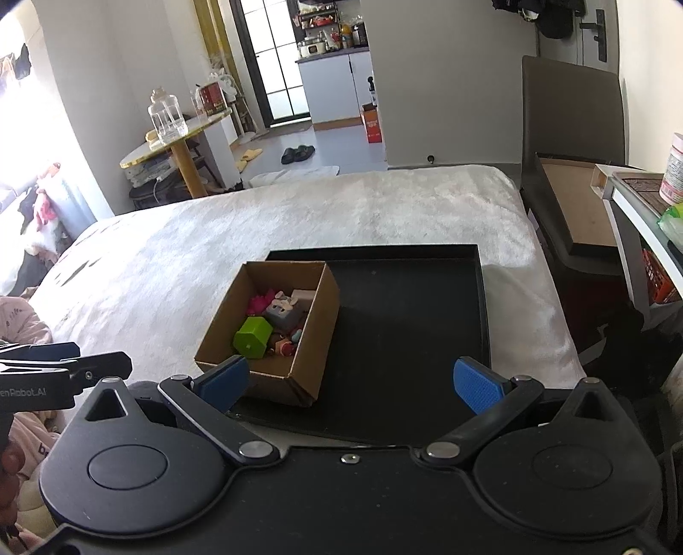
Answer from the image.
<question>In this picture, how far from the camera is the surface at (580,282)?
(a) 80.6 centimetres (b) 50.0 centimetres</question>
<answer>b</answer>
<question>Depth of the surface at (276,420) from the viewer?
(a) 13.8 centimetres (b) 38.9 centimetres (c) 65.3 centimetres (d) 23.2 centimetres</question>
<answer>b</answer>
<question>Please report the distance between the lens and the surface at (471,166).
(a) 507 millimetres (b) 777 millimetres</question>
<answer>b</answer>
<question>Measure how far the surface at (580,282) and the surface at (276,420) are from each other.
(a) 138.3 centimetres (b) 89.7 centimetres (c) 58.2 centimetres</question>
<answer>c</answer>
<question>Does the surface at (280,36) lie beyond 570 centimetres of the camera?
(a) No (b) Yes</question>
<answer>a</answer>
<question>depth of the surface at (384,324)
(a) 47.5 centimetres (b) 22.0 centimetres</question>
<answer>a</answer>
